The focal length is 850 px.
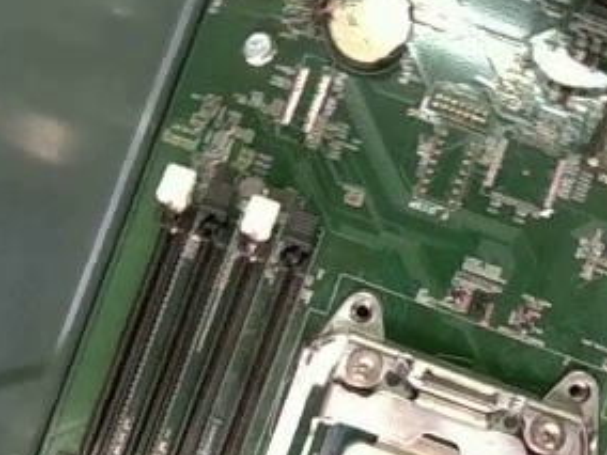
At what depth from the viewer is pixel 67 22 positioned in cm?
15.0

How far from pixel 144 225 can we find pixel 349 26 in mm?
69

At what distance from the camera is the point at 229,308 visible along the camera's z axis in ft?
0.672

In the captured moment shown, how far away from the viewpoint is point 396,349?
0.201 meters

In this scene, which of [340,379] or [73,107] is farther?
[340,379]

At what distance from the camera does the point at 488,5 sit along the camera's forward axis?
21.1 cm

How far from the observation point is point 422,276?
0.206 m

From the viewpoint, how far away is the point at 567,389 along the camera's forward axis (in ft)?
0.659

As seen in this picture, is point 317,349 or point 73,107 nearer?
point 73,107

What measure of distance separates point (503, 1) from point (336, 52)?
0.142 ft

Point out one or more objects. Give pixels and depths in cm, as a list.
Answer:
- cpu cover (353,389): 19.9 cm
- green motherboard (503,199): 20.7 cm

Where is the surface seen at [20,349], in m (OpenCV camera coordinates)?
(-0.060, 0.026, 0.179)

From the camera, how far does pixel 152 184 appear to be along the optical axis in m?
0.212

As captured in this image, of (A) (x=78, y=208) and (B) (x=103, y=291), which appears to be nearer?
(A) (x=78, y=208)

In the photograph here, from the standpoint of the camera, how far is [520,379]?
203mm

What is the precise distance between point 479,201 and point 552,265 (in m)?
0.024

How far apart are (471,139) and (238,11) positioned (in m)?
0.066

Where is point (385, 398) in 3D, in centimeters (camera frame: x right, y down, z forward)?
(1.9, 4.0, 19.7)
